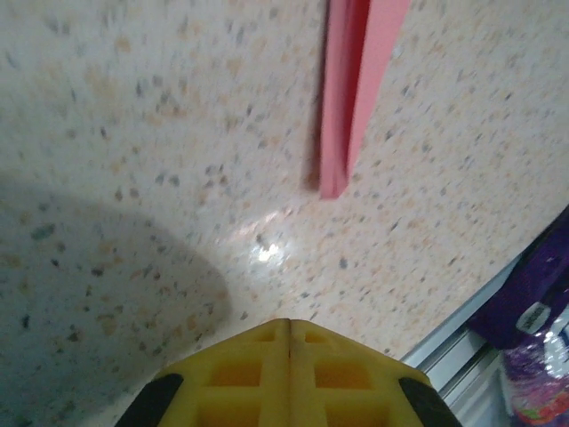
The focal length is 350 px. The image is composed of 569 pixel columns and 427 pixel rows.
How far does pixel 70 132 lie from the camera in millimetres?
71

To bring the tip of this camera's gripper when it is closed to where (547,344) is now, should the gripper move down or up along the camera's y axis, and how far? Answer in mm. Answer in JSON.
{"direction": "down", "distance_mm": 39}

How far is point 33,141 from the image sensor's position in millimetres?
68

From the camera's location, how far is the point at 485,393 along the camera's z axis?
21.4cm

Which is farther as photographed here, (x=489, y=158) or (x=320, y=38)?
(x=489, y=158)

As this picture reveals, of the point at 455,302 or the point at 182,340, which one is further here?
the point at 455,302

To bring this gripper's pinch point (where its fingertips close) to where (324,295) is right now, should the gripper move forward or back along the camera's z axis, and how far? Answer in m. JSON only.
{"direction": "forward", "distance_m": 0.029}

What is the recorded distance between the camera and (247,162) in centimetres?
9.5

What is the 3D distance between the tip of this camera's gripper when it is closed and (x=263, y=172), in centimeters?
4.7

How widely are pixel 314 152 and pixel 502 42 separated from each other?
11.8 cm

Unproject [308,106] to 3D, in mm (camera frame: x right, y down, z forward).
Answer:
(7, -32, 103)

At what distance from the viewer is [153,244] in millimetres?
85

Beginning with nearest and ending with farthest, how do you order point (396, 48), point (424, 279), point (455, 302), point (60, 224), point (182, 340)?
point (60, 224) → point (182, 340) → point (396, 48) → point (424, 279) → point (455, 302)

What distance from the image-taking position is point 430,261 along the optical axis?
6.13 inches

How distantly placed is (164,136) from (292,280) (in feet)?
0.193

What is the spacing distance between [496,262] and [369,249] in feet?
0.360

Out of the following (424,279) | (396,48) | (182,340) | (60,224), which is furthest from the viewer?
(424,279)

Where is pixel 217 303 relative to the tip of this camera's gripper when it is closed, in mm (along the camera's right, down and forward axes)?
(-20, -9, 5)

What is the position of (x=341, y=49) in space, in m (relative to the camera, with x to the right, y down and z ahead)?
(0.017, -0.050, 0.105)

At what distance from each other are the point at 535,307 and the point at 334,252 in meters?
0.156

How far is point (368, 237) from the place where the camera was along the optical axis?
0.129 metres

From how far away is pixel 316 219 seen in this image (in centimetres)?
11.3

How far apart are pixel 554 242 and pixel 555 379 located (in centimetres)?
8.2

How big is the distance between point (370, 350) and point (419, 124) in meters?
0.094

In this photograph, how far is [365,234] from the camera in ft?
0.419

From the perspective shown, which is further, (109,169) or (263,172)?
(263,172)

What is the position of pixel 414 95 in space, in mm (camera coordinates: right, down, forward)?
(49, -44, 129)
